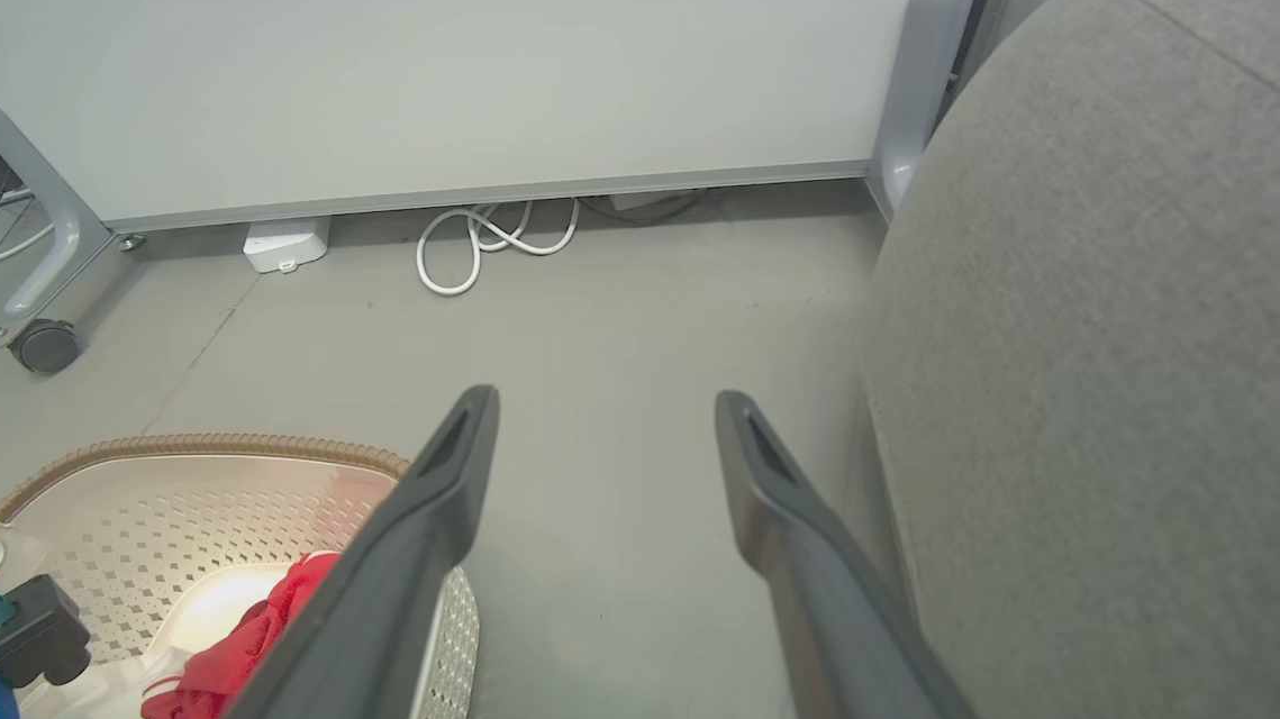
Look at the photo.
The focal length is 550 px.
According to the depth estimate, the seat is 14.1 cm from the camera.
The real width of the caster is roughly 6.7 cm.
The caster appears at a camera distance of 60.0 cm.
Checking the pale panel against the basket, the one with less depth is the basket.
